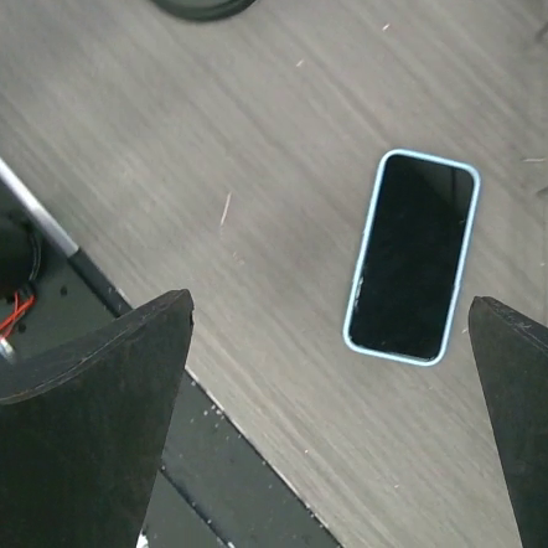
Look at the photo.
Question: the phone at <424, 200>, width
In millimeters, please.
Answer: 76 mm

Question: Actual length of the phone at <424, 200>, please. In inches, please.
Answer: 5.9 in

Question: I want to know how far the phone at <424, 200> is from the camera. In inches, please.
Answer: 14.0 in

